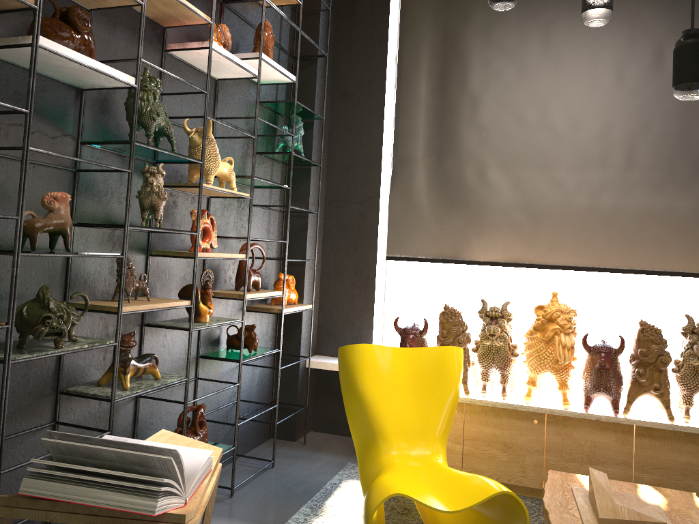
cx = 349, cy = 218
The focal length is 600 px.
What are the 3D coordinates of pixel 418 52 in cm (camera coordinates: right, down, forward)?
(51, -122, 445)

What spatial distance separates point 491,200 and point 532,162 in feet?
1.25

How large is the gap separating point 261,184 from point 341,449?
6.21ft

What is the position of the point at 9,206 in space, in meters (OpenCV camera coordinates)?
(-1.22, -0.04, 2.17)

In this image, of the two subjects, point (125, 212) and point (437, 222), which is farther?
point (437, 222)

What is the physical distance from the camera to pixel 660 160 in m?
3.88

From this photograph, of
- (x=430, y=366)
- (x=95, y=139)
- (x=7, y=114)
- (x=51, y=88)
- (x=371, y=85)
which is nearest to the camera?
(x=7, y=114)

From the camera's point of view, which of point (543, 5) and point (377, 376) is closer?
point (377, 376)

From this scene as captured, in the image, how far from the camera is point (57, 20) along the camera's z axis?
212 cm

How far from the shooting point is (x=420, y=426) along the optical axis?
292 cm

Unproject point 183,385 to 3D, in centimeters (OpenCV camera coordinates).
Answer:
(-89, 89, 323)

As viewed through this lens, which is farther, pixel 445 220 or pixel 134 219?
pixel 445 220

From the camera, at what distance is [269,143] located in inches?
161

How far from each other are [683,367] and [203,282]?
2.58m

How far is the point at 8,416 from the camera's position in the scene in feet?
7.20

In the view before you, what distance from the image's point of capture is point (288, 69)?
14.2 ft

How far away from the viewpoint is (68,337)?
2.23 meters

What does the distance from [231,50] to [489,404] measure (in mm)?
2561

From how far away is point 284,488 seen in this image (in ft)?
11.1

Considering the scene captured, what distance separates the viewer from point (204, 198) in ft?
11.0

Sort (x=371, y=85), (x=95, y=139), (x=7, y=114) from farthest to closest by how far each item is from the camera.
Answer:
(x=371, y=85) → (x=95, y=139) → (x=7, y=114)

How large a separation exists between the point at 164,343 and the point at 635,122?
3.19 meters

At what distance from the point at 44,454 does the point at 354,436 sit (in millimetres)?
1581
